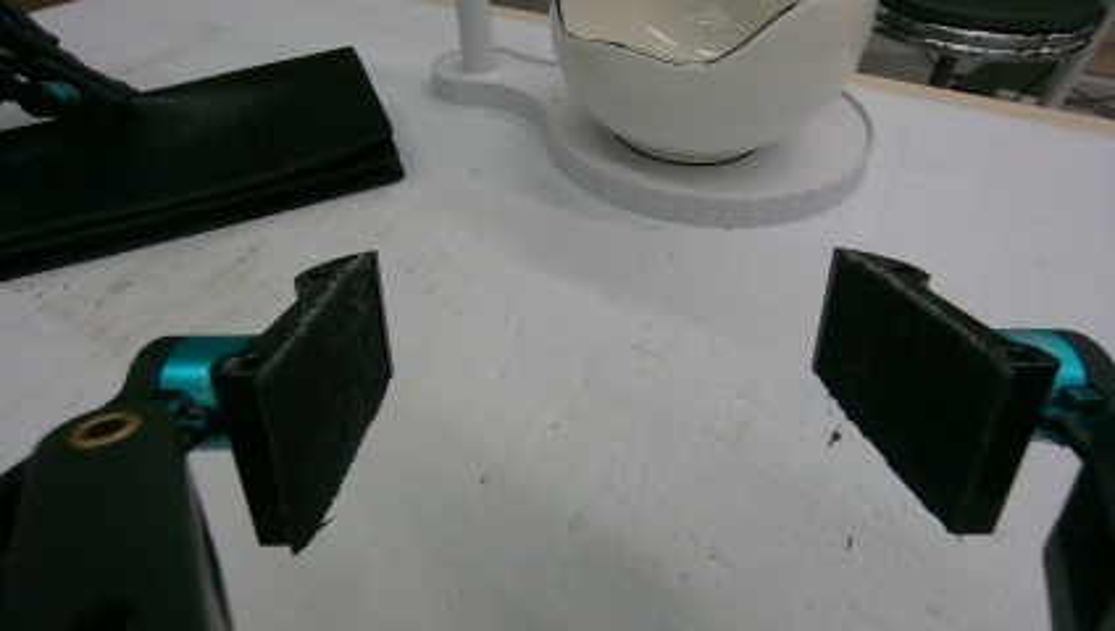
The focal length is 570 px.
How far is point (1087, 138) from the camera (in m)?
0.303
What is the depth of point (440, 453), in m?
0.173
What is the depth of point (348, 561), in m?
0.151
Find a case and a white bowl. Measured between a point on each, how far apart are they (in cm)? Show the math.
Case: at (182, 145), depth ≈ 27.9 cm
White bowl: at (711, 67), depth ≈ 20.5 cm
Difference across the image ≈ 24.0 cm
Depth difference = 27.9 − 20.5 = 7.4 cm
Distance = √(difference across the image² + depth difference²) = √(24.0² + 7.4²) = 25.1 cm
